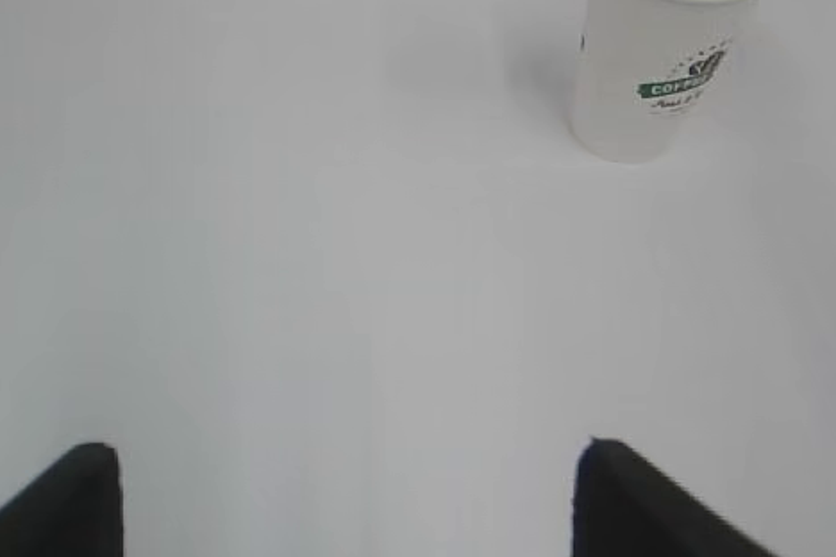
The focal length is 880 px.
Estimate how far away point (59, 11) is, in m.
0.572
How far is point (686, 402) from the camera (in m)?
0.393
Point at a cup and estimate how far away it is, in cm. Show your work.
Position in the image: (667, 27)
Endpoints: (585, 21), (737, 38)
Span in pixels = √((737 - 585)² + (38 - 21)²) = 153 px
Actual span ≈ 7.1 cm
Depth = focal length · actual span / span in pixels = 880 · 7.1 / 153 = 40.8 cm
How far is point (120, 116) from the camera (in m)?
0.509
